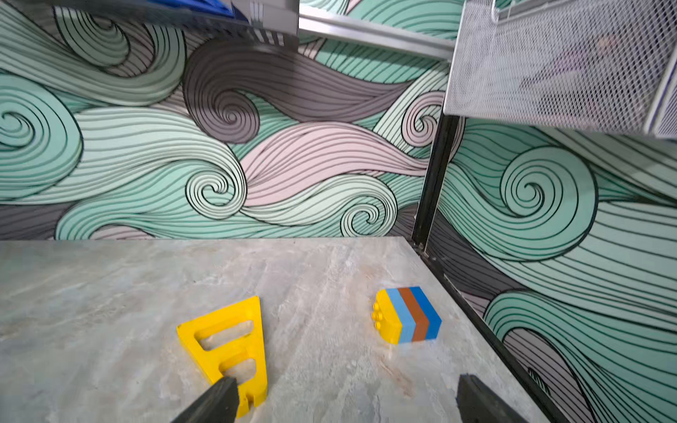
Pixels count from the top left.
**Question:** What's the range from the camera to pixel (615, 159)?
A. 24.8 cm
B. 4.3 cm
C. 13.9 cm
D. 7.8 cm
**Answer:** A

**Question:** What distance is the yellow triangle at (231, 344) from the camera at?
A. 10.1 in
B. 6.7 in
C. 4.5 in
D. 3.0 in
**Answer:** A

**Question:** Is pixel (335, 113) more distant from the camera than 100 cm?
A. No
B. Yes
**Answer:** A

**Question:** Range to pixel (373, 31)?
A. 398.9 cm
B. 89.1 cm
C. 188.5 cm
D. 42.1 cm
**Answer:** D

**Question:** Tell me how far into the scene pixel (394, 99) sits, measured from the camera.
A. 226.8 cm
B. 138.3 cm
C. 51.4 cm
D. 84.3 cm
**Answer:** C

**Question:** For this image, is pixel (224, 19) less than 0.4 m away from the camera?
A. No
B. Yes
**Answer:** B

